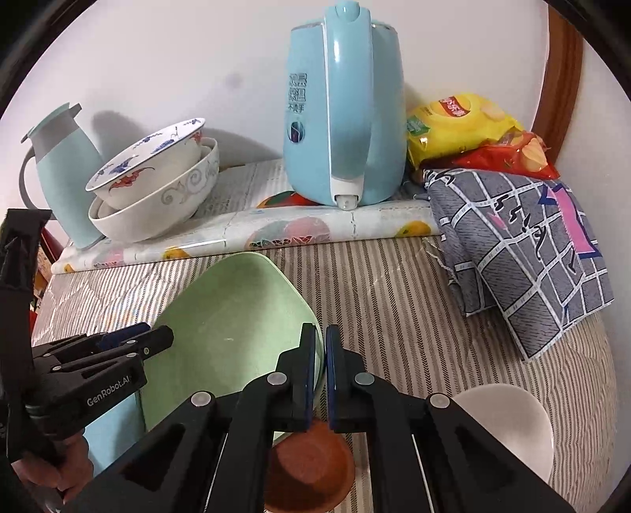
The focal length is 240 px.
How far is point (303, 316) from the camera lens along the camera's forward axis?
0.153 metres

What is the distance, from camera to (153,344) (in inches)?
5.35

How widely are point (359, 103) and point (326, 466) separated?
231mm

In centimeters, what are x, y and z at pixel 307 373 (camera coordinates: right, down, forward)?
(-0.5, 3.7, 8.1)

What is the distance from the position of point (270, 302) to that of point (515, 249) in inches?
7.96

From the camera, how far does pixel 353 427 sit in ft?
0.211

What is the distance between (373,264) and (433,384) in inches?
4.69

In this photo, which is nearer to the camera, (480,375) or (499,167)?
(480,375)

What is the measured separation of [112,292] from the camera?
0.217 m

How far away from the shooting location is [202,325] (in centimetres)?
17.9

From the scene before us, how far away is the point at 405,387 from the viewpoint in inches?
6.15

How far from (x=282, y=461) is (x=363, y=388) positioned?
0.109m

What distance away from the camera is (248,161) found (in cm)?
36.0

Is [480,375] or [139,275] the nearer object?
[480,375]

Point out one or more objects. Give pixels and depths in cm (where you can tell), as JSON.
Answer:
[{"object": "blue kettle", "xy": [343, 130], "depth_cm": 14.2}, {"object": "green square plate", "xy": [233, 328], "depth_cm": 17.8}, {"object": "blue jug", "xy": [63, 169]}, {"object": "brown bowl", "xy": [312, 474], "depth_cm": 11.7}, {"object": "white bowl", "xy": [509, 426]}, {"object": "checked cloth", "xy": [521, 252], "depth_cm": 15.7}]

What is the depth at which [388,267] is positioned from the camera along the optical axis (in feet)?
0.721

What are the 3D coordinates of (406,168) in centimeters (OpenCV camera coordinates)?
(11.1, -12.8, 27.9)

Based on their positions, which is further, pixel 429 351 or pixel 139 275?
pixel 139 275
